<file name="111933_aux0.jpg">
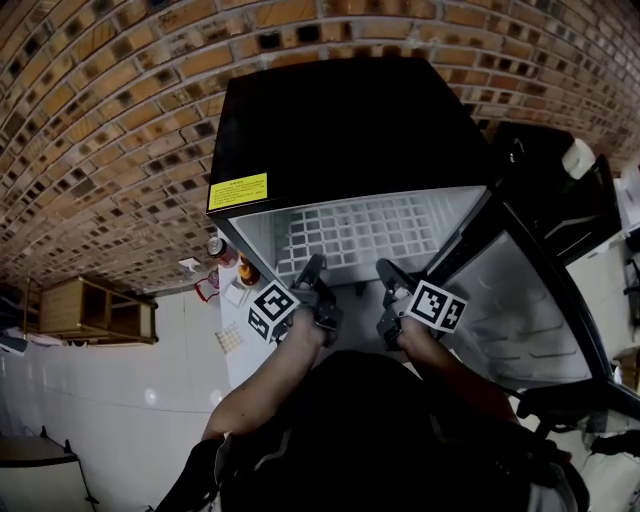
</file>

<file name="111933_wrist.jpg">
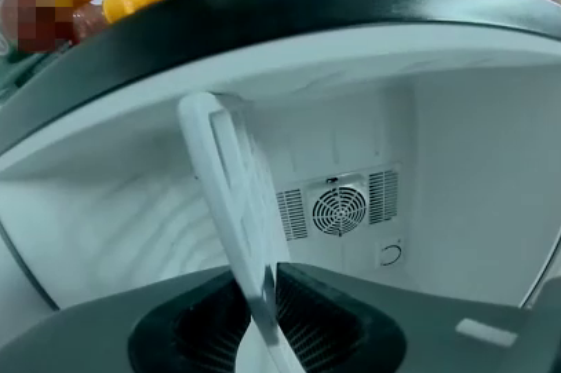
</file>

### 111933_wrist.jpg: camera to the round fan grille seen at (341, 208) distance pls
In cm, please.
29 centimetres

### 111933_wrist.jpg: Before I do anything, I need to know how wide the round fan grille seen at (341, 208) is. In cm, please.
8 centimetres

